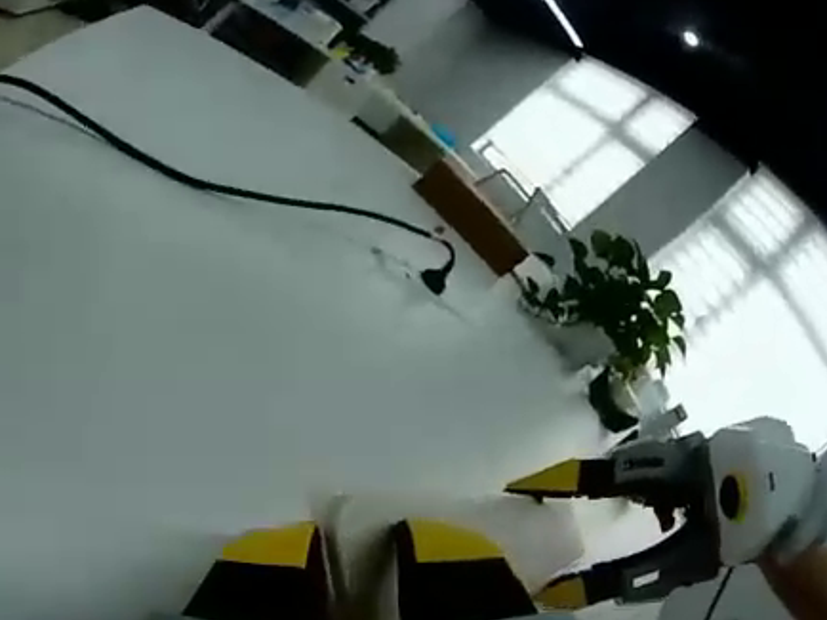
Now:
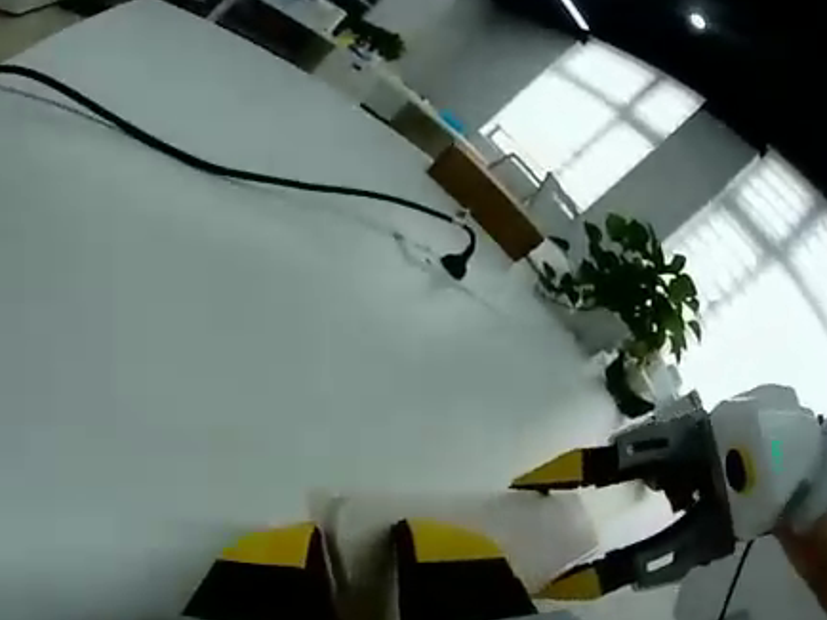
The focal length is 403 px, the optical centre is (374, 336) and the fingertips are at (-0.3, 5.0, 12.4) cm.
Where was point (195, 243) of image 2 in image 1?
[177, 256]
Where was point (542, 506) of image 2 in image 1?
[535, 512]
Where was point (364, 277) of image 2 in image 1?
[348, 292]
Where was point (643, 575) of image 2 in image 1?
[628, 590]
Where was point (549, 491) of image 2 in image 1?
[543, 498]
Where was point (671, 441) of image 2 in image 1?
[667, 461]
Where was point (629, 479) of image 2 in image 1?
[619, 494]
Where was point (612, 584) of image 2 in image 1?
[597, 596]
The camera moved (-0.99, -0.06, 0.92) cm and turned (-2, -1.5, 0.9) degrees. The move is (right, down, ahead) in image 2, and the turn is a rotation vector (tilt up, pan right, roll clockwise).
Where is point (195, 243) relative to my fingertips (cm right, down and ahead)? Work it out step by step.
In image 1: (177, 256)
Lens distortion: too large to triangulate
Estimated depth ≈ 21.8 cm
Right of the camera ≈ -10.6 cm
Down from the camera ≈ -5.5 cm
Offset = (right, down, depth) - fingertips = (-10.6, -5.5, 21.8) - (-0.3, 5.0, 12.4) = (-10.3, -10.5, 9.4) cm
If I closed now, would that point be between the fingertips? no
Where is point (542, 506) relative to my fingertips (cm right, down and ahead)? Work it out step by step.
In image 1: (535, 512)
Lens distortion: too large to triangulate
Estimated depth ≈ 22.2 cm
Right of the camera ≈ 10.6 cm
Down from the camera ≈ 10.7 cm
Offset = (right, down, depth) - fingertips = (10.6, 10.7, 22.2) - (-0.3, 5.0, 12.4) = (10.9, 5.7, 9.8) cm
If I closed now, would that point be between the fingertips? no
